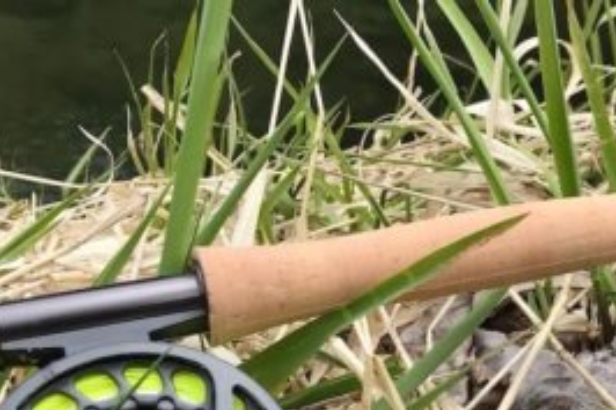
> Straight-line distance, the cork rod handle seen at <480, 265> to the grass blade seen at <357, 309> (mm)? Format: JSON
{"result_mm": 60}
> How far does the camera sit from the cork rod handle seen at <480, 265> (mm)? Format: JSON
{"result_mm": 714}
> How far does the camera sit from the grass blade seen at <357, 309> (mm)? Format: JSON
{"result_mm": 668}
